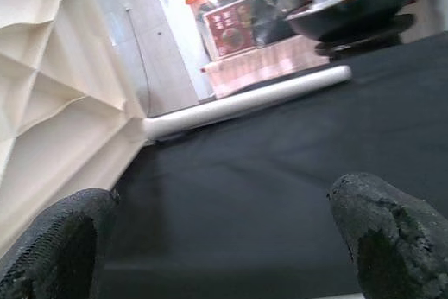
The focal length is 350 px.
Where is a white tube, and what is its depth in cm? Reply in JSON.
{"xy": [193, 117], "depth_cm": 63.5}
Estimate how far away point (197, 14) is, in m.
1.422
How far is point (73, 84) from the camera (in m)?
0.452
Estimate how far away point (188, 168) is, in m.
0.485
